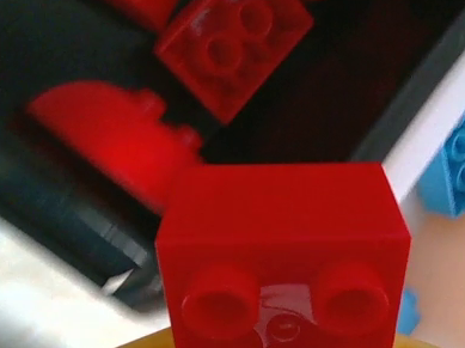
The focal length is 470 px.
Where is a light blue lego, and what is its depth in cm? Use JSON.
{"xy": [456, 181], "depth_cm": 22.2}
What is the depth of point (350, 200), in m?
0.069
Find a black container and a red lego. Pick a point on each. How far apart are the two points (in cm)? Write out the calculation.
Black container: pixel (1, 31), depth ≈ 13.6 cm
Red lego: pixel (283, 258), depth ≈ 6.2 cm
Gap in the image plane ≈ 9.8 cm
Depth gap = 13.6 − 6.2 = 7.4 cm
Total distance = √(gap in the image plane² + depth gap²) = √(9.8² + 7.4²) = 12.3 cm
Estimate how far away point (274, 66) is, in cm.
16.0
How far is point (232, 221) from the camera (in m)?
0.064
